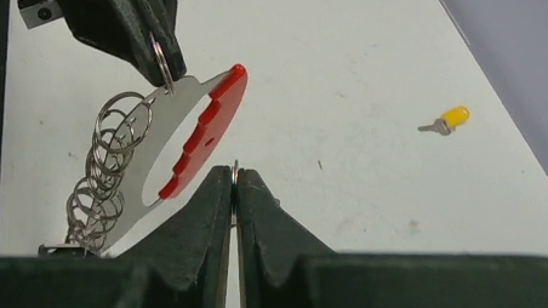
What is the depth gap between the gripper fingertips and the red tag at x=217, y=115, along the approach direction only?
about 4.5 cm

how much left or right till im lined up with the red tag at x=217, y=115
0.8 cm left

